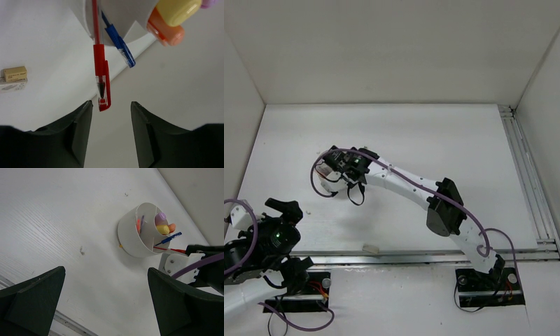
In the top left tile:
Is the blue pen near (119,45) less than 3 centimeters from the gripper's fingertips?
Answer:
No.
